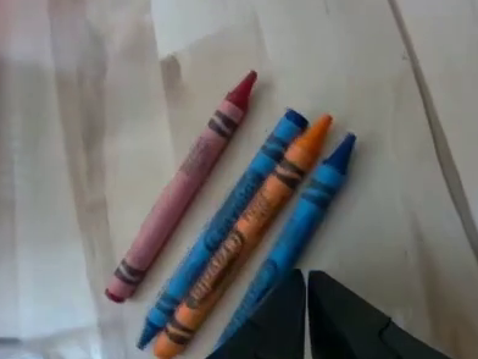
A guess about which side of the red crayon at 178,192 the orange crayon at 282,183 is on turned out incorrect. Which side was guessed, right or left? left
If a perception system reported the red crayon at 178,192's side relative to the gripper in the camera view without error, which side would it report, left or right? left
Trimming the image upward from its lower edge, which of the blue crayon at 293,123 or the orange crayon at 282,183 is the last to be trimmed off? the blue crayon
